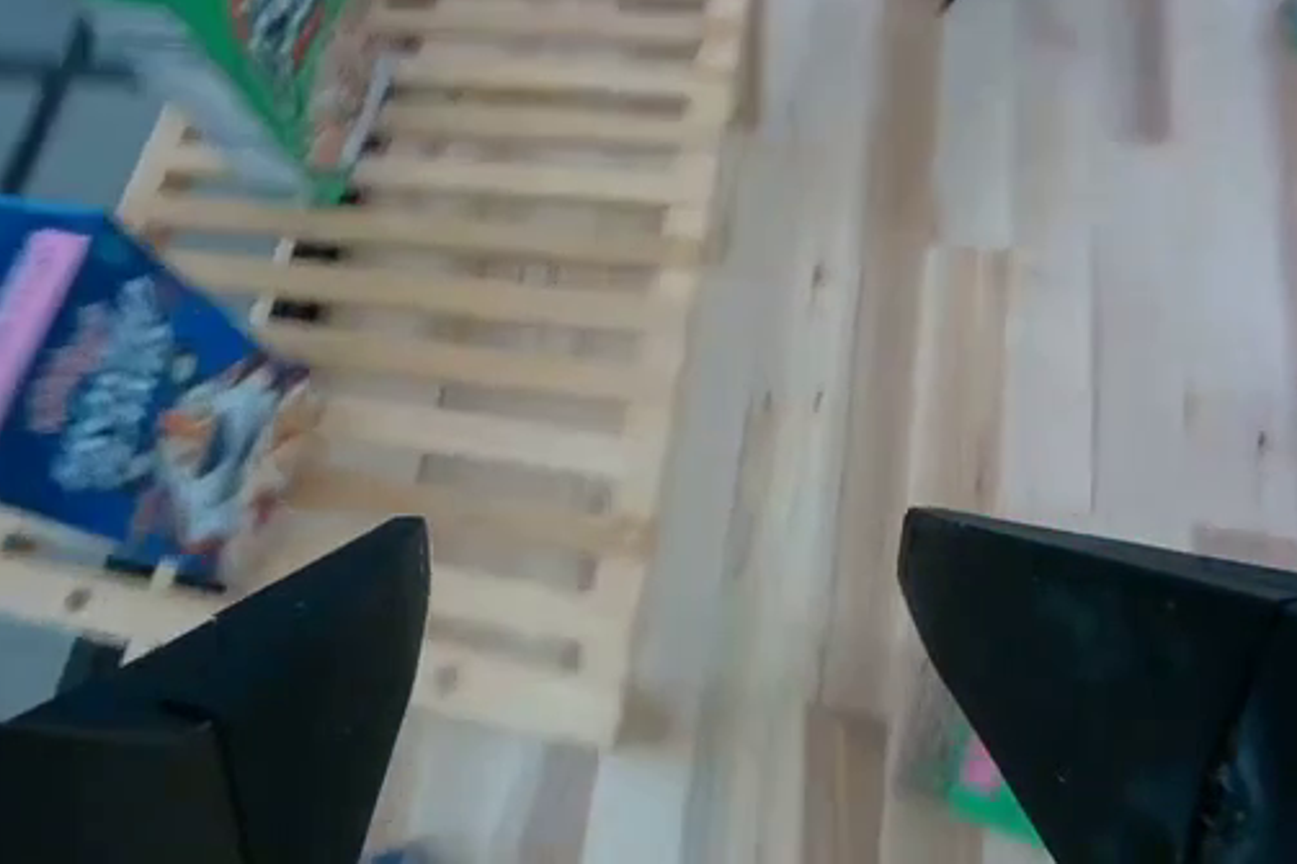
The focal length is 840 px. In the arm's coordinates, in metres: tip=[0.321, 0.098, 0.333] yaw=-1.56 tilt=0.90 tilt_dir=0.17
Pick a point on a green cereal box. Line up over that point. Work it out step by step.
Green cereal box: pixel (230, 11)
Where the gripper would land: (748, 798)
Offset right in the image ≈ -0.129 m
Offset up in the image ≈ 0.199 m
Image right, in the arm's axes = (cos(yaw), sin(yaw)) = (cos(-1.56), sin(-1.56)) = (0.011, -1.000)
Image up, in the arm's axes = (-sin(yaw), cos(yaw)) = (1.000, 0.011)
Move = offset right · image right + offset up · image up = -0.129 · (0.011, -1.000) + 0.199 · (1.000, 0.011) = (0.198, 0.131) m
Target = tip + move = (0.321, 0.098) + (0.198, 0.131) = (0.519, 0.229) m
Distance to move = √(0.198² + 0.131²) = 0.237 m
Already lined up (within 0.02 m)? 0.237 ≥ 0.02, so no
